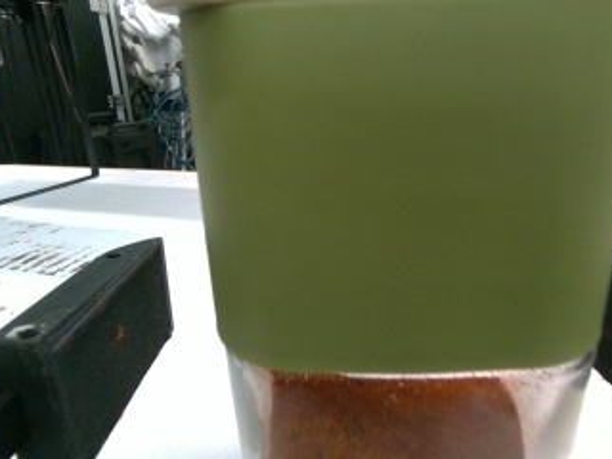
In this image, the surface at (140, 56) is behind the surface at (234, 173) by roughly 250.3 cm.
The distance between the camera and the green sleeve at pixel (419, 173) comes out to 4.0 cm.
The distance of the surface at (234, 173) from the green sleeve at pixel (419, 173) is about 2.2 cm.
